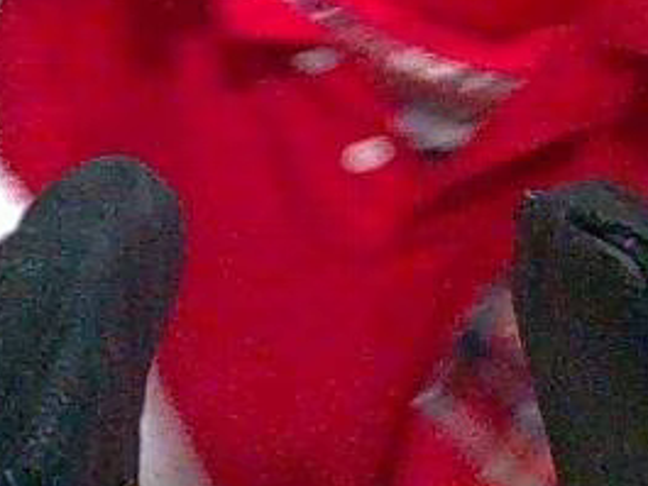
From the viewpoint of this photo, the spot at column 6, row 113 is 14.4 inches away.
The depth at the spot at column 429, row 111 is 12.7 inches.
Of the spot at column 519, row 37 and the spot at column 125, row 457, the camera is farther from the spot at column 519, row 37.
The camera is separated from the spot at column 451, row 89 by 12.4 inches.
The spot at column 519, row 484 sits 13.9 inches from the camera.
From the lens, the spot at column 482, row 6 is about 13.2 inches away.
The estimated distance from the spot at column 125, row 457 to the spot at column 519, row 484 is 11.7 inches.
